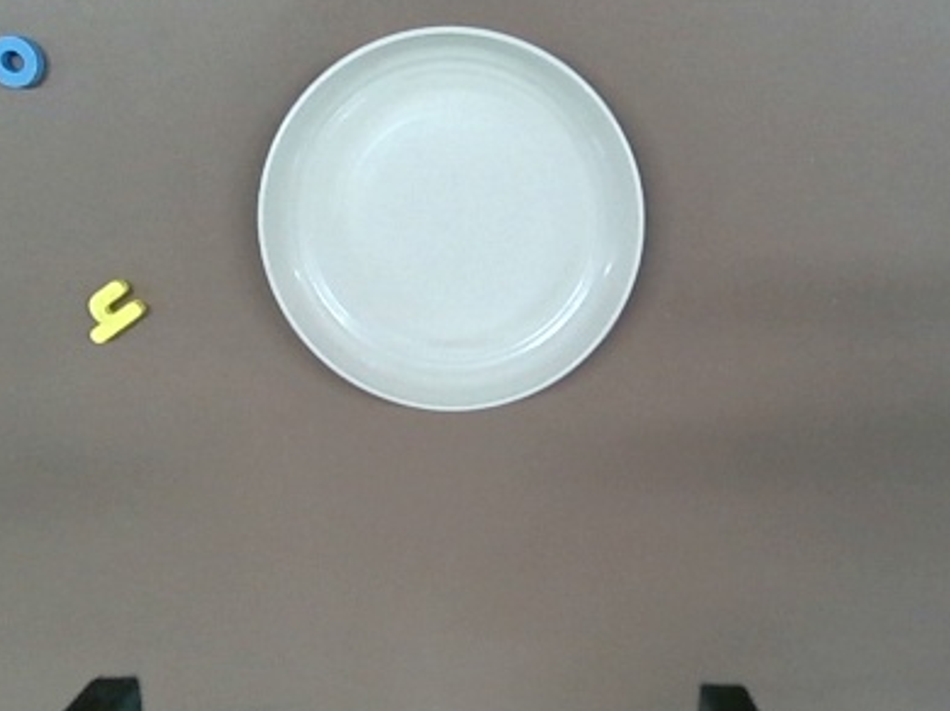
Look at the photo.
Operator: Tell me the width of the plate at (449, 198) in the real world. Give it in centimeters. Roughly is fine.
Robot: 20 centimeters
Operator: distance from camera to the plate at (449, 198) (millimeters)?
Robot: 501 millimeters
